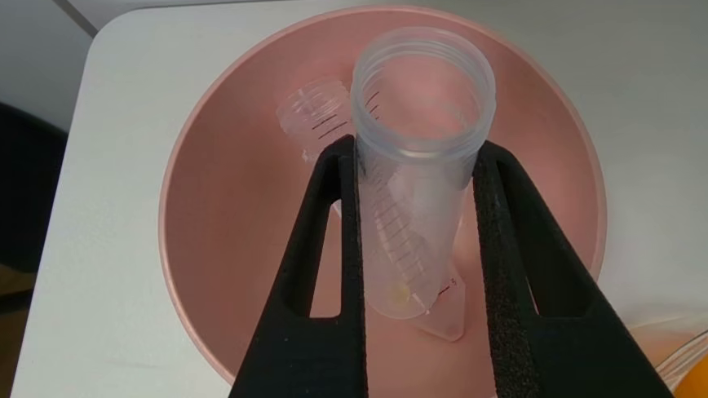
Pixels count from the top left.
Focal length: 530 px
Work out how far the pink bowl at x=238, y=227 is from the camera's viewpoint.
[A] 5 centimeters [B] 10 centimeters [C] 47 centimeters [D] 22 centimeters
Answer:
D
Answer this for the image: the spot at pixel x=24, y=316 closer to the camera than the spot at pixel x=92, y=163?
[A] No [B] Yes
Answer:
A
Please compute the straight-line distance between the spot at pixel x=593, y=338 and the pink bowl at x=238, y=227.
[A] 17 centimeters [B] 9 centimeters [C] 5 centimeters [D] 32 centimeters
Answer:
A
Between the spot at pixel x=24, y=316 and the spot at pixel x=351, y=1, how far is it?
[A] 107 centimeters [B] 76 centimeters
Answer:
A
